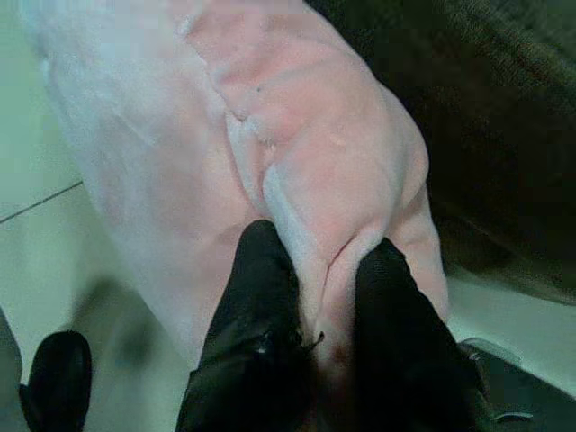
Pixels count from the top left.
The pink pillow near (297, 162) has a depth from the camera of 3.4 inches.
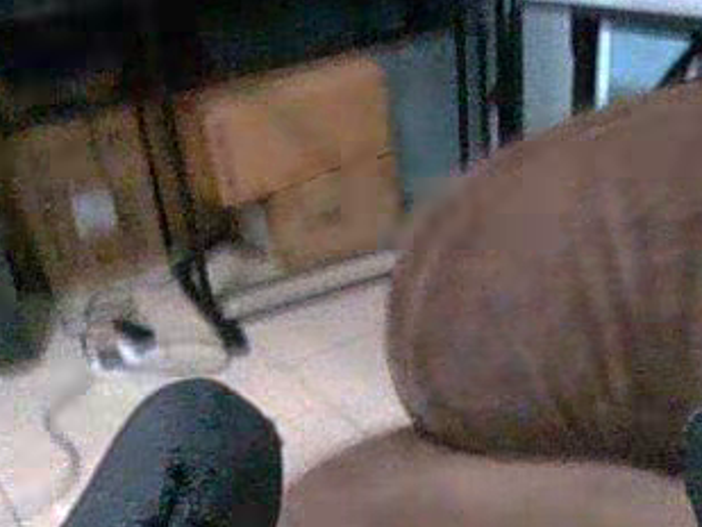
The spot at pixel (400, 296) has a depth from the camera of 34.4 inches.
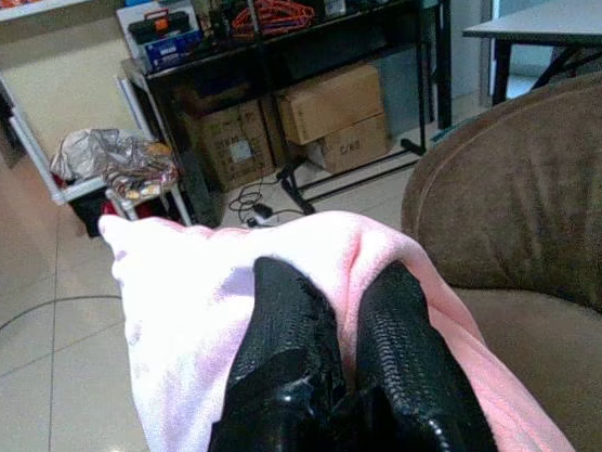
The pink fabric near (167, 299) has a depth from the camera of 5.5 inches.
